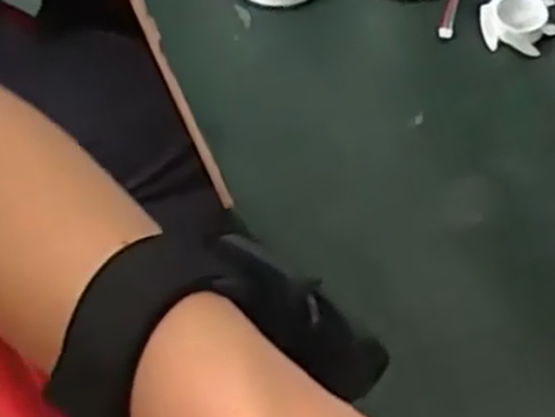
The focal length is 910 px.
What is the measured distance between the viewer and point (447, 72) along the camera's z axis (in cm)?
47.5

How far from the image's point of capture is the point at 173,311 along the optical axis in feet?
0.773

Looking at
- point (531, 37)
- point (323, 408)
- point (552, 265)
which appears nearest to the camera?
point (323, 408)

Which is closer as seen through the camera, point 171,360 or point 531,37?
point 171,360

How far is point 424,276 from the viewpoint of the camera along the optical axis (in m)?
0.409

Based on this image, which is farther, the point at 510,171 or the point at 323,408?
the point at 510,171

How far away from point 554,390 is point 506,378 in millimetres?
21

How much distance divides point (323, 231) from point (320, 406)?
0.211 m

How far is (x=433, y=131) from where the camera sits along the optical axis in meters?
0.451

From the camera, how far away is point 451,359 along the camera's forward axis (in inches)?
15.39

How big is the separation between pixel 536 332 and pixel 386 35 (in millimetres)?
194

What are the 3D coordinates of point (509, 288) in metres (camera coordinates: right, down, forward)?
(0.104, 0.036, 0.402)

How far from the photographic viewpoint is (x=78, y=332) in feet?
0.814

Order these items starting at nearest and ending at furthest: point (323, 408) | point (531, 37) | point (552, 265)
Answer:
point (323, 408) < point (552, 265) < point (531, 37)

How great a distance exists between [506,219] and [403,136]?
0.224 ft

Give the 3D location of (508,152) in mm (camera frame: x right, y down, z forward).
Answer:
(113, -27, 436)

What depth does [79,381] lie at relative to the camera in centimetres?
25.1

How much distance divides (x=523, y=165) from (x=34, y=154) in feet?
0.783

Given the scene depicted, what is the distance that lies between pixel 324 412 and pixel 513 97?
28.6 cm

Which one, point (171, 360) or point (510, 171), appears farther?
point (510, 171)

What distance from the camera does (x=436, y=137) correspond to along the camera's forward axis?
1.467 ft

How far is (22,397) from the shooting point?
3.427 feet

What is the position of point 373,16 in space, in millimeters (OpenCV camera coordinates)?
(54, -107, 507)
